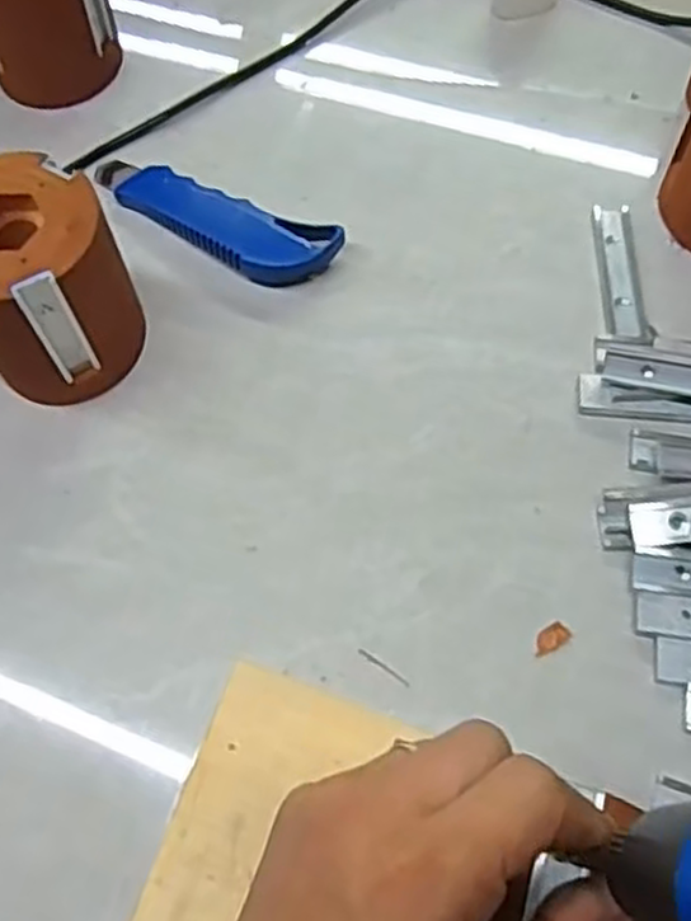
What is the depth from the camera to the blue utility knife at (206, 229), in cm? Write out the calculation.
Edge pixels: (95, 173), (336, 258)
True size across the line of sight ≈ 13.9 cm
Apparent size = √((336 − 95)² + (258 − 173)²) = 256 px
Focal length ≈ 940 px
Depth = focal length × true size ÷ apparent size = 940 × 13.9 ÷ 256 = 51.0 cm
